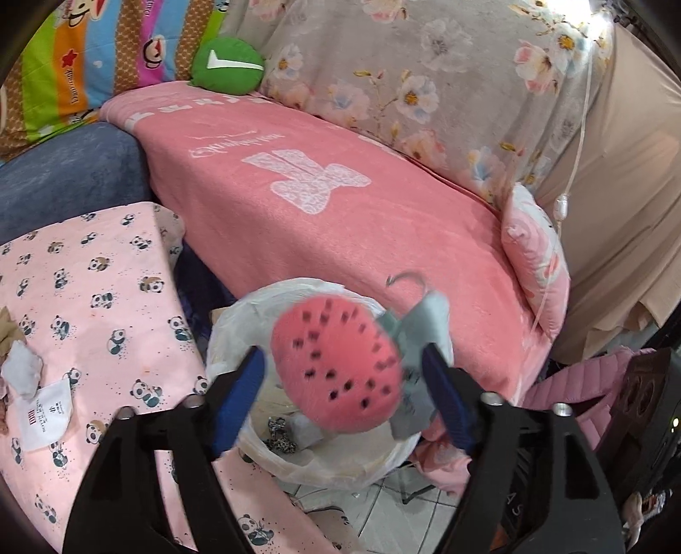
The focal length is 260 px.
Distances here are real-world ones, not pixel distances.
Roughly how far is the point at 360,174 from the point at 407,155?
1.316 feet

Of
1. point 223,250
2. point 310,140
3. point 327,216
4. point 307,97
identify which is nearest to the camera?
point 327,216

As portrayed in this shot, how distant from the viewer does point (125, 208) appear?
0.336 m

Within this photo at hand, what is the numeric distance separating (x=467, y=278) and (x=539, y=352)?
17.50 inches

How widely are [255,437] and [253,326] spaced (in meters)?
0.156

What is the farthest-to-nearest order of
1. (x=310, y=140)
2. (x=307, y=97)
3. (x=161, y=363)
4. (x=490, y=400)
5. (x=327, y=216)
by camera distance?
(x=307, y=97), (x=310, y=140), (x=327, y=216), (x=161, y=363), (x=490, y=400)

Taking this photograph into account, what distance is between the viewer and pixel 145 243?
12.18 inches

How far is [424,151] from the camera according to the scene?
856mm

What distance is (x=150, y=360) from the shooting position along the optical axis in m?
0.214

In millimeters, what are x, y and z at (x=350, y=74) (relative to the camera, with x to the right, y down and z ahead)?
(36, -764, 775)

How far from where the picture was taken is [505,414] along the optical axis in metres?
0.066

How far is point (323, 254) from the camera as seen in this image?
1.314 feet

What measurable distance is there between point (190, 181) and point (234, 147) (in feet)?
0.427

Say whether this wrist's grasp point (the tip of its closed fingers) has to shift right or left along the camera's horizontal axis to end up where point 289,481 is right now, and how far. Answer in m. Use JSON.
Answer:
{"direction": "left", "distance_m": 0.046}

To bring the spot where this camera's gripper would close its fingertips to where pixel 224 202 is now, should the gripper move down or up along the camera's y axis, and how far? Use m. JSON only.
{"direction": "up", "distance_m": 0.171}

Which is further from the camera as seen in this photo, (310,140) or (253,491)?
(310,140)

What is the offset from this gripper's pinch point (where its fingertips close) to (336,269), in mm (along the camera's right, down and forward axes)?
(-7, -46, 270)

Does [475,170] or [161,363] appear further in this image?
[475,170]

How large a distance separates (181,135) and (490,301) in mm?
785

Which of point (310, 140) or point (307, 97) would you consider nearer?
point (310, 140)

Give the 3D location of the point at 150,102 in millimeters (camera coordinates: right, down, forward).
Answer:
(-667, -607, 572)

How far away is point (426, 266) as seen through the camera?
0.455 metres

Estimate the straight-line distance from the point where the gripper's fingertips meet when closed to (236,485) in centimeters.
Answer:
18.6

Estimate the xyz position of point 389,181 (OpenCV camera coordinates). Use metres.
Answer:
(0.129, -0.255, 0.661)

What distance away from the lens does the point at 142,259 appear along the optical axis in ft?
0.953

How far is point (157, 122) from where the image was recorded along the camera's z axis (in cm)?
49.4

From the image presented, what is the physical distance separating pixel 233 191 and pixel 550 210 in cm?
96.5
